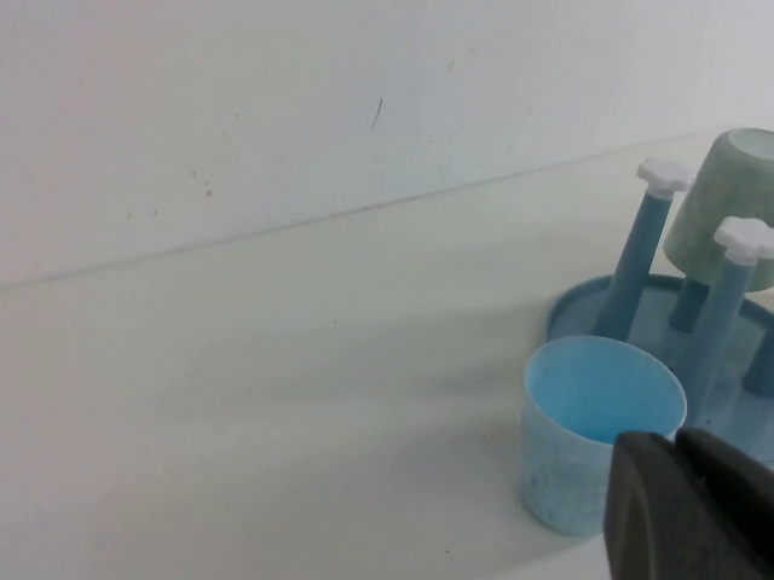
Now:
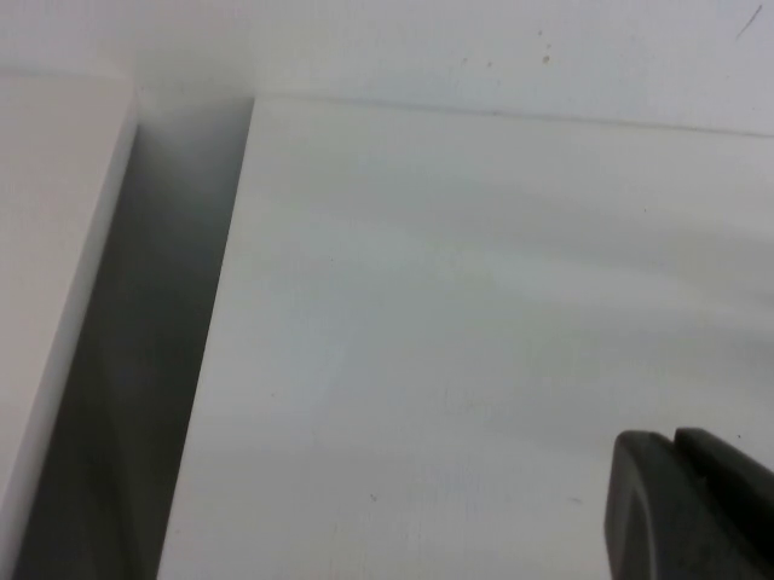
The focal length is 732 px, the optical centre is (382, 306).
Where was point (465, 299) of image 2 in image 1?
[163, 491]
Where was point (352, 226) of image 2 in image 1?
[31, 451]
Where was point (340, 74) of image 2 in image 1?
out of view
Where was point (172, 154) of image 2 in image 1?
out of view
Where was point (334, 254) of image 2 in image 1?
[17, 495]
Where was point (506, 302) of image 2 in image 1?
[203, 478]
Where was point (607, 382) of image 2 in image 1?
[309, 526]
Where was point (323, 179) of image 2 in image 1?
out of view
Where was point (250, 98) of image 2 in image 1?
out of view
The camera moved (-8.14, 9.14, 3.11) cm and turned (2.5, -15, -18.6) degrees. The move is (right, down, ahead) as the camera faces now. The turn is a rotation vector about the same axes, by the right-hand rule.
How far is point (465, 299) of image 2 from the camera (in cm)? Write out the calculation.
In image 1: (163, 491)
Lens distortion: small
With the camera's turn undone = (163, 491) rotated by (-2.5, 15, 18.6) degrees = (307, 468)
Shift in y = 468 - 299 = 169 px
Pixels from centre = 468 - 306 = 162 px
Depth = (focal length * move down - pixels from centre * move ahead) / shift = (732 * 9.14 - 162 * 3.11) / 169 = (6690.48 - 503.82) / 169 = 6186.66 / 169 = 36.6 cm
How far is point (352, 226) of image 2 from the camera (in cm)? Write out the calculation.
In image 1: (31, 451)
Lens distortion: small
With the camera's turn undone = (31, 451) rotated by (-2.5, 15, 18.6) degrees = (211, 389)
Shift in y = 389 - 226 = 163 px
Pixels from centre = 389 - 306 = 83 px
Depth = (focal length * move down - pixels from centre * move ahead) / shift = (732 * 9.14 - 83 * 3.11) / 163 = (6690.48 - 258.13) / 163 = 6432.35 / 163 = 39.5 cm
